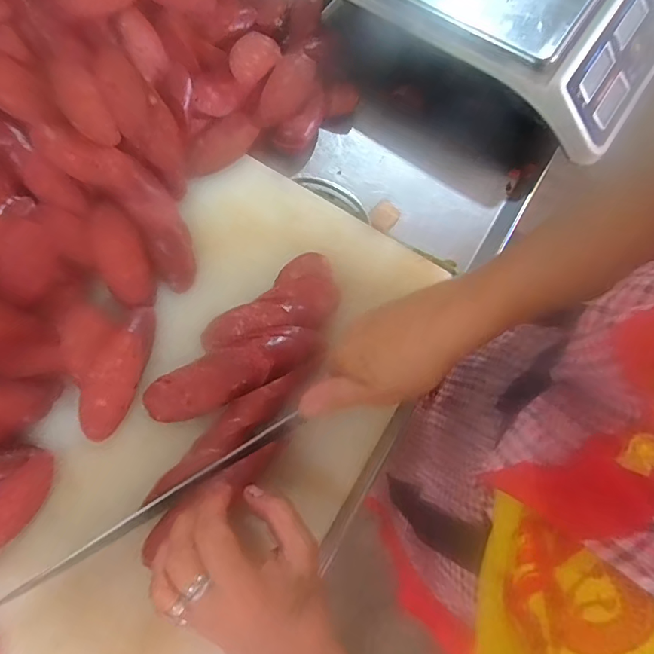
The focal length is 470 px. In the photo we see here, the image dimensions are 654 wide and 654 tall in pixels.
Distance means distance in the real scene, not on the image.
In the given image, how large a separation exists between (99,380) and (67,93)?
230 mm

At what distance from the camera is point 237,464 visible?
0.342m

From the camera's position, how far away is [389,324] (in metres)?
0.325

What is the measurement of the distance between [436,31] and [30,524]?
0.531 meters

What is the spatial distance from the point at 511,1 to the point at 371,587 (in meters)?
1.140

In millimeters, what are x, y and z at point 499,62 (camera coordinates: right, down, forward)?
(155, -238, 399)

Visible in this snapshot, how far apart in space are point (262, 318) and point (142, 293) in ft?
0.361

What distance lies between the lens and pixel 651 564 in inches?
7.54

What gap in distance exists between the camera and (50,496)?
37.6 centimetres

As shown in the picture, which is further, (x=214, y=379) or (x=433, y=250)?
(x=433, y=250)

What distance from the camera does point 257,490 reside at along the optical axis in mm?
346

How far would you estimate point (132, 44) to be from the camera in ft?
1.187

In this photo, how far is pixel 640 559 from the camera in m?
0.195

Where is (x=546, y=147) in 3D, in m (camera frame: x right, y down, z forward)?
(0.222, -0.184, 0.467)

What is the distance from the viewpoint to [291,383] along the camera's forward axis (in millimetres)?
361

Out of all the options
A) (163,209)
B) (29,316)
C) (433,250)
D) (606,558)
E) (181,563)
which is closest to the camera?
(606,558)

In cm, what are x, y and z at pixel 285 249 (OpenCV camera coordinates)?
(-3.9, -7.1, 41.3)

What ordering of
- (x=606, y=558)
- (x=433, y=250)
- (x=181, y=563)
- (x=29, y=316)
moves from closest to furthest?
(x=606, y=558), (x=181, y=563), (x=29, y=316), (x=433, y=250)

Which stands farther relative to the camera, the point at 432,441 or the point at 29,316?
the point at 432,441

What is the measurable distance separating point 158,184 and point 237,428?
22.0cm

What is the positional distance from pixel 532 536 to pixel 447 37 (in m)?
0.396

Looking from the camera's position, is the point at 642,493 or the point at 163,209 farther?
the point at 163,209

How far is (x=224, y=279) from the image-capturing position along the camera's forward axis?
1.340 feet
